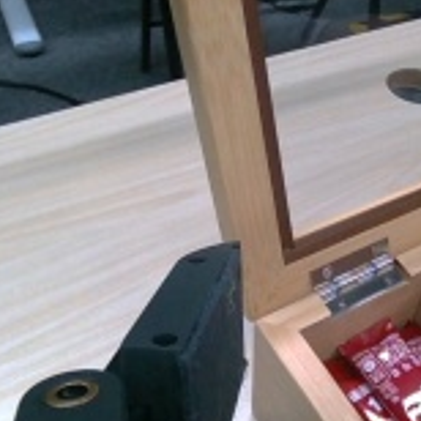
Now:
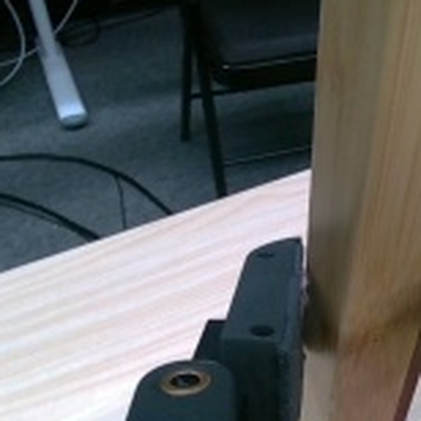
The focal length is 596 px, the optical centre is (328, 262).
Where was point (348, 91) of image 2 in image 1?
moved
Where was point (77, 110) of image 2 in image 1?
[33, 37]
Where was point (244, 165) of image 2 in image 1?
hidden
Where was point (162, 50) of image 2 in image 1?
out of view
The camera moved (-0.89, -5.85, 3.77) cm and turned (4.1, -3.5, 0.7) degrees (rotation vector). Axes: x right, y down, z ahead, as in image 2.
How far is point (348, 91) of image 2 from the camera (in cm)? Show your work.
In image 1: it moved, so can't triangulate
Estimated depth ≈ 7.2 cm
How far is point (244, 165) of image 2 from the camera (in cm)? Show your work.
In image 1: hidden, so can't triangulate
Estimated depth ≈ 148.4 cm
